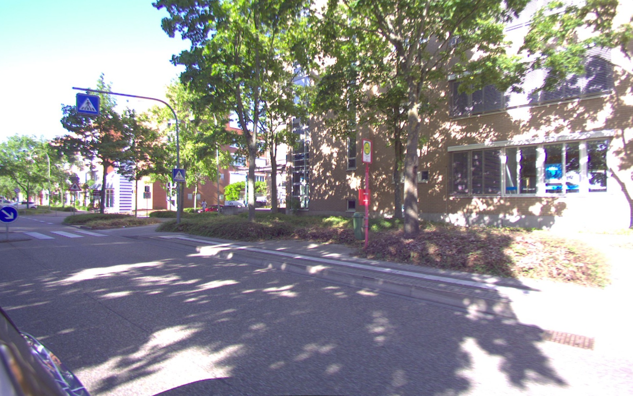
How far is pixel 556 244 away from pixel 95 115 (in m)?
27.2

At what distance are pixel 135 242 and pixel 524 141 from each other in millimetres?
16978

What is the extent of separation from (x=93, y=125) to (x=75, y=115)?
137 inches

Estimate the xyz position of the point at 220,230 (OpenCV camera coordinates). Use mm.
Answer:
(-3570, 1280, 12885)

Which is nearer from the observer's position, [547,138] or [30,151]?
[547,138]

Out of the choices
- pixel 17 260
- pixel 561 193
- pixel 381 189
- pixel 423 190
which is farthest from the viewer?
pixel 381 189

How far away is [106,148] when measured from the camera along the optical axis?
23.1 metres

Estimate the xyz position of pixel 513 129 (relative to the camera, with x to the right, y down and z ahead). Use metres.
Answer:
(9.52, -3.09, 15.50)

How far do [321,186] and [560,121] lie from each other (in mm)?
13356

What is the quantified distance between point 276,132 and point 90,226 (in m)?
11.6

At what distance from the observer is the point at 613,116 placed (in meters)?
13.2

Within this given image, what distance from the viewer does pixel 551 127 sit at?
14.5m

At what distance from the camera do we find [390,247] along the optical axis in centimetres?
806

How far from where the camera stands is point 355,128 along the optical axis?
2082cm

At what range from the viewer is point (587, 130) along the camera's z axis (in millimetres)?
13690

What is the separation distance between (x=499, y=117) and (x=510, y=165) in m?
2.55

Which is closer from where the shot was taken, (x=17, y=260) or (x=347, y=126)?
(x=17, y=260)

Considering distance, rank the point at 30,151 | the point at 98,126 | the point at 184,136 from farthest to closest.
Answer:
the point at 30,151
the point at 184,136
the point at 98,126

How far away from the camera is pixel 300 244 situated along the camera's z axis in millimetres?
10188

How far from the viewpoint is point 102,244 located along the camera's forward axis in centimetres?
1118

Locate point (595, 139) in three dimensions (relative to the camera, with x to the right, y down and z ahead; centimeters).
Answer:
(1177, -231, 1365)

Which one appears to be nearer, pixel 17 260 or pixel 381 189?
pixel 17 260

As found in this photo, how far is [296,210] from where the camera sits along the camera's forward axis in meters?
23.2
